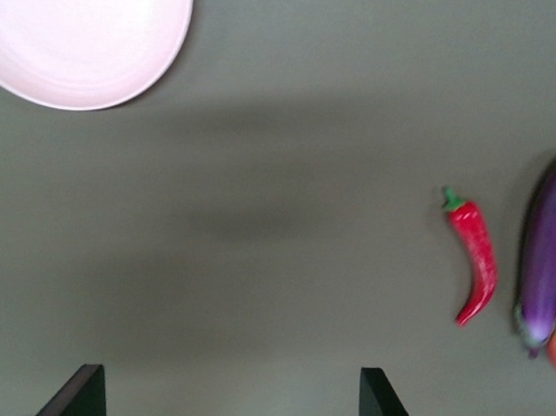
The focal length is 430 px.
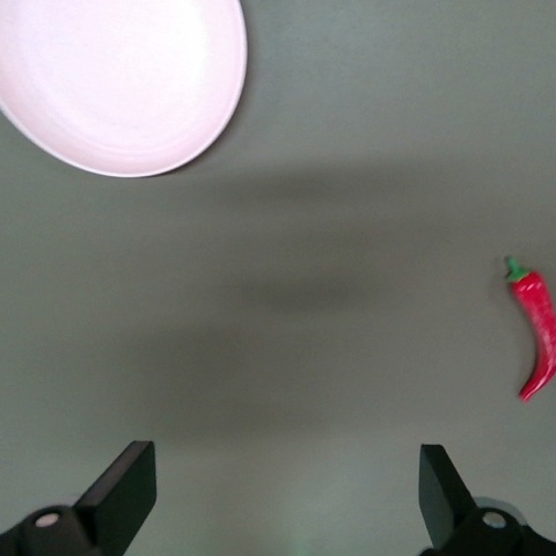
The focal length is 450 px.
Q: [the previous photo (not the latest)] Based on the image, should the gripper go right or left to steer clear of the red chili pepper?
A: left
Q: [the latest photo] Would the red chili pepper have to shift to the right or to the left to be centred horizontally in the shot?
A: left
